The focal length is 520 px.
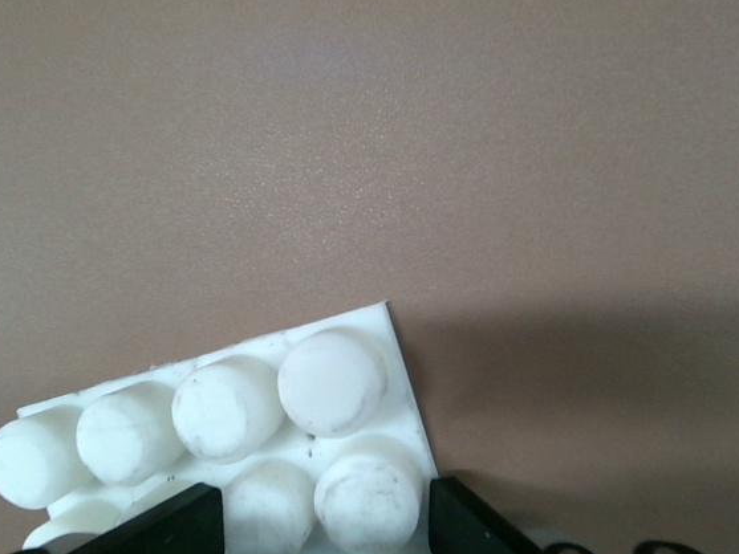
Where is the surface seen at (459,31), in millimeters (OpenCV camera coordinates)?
(25, -68, 143)

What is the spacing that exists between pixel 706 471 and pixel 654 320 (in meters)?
0.042

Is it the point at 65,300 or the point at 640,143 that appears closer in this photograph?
the point at 640,143

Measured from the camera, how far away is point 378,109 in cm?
14.7

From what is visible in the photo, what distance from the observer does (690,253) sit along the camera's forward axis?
133 millimetres

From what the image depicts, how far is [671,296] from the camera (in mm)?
134

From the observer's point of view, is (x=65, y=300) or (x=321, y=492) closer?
(x=321, y=492)

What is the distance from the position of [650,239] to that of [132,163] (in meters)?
0.154

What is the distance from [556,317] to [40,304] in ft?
0.540

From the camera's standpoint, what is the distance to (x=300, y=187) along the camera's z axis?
0.499 ft

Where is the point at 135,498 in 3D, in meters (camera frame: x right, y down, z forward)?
(-0.072, 0.069, 0.155)

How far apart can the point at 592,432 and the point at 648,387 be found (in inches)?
0.75

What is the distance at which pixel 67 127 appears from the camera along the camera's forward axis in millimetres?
167

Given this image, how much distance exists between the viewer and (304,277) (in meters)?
0.152

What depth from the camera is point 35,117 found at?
16.9 centimetres

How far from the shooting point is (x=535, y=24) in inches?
5.48

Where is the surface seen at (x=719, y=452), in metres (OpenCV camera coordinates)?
(0.092, 0.046, 0.132)

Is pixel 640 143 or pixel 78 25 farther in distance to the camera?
pixel 78 25

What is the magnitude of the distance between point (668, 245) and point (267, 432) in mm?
120

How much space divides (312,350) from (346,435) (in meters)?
0.025

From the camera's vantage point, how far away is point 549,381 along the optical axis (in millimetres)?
140
